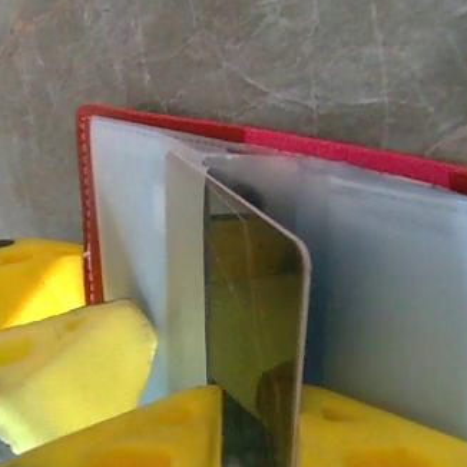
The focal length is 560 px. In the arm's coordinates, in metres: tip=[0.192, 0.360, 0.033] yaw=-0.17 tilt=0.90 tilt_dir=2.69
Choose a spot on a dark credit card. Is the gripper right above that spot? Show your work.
Dark credit card: at (251, 294)
Going straight down, the gripper lands at: (258, 412)
Gap right in the picture ≈ -0.002 m
Gap up in the picture ≈ 0.020 m
Picture right, in the arm's axes = (cos(yaw), sin(yaw)) = (cos(-0.17), sin(-0.17)) = (0.986, -0.169)
Picture up, in the arm's axes = (-sin(yaw), cos(yaw)) = (0.169, 0.986)
Move = gap right * picture right + gap up * picture up = -0.002 * (0.986, -0.169) + 0.020 * (0.169, 0.986) = (0.001, 0.020) m
Target = tip + move = (0.192, 0.360) + (0.001, 0.020) = (0.193, 0.380) m
Distance to move = sqrt(0.001^2 + 0.020^2) = 0.02002 m
Lined up (within 0.02 m)? 0.02002 >= 0.02, so no
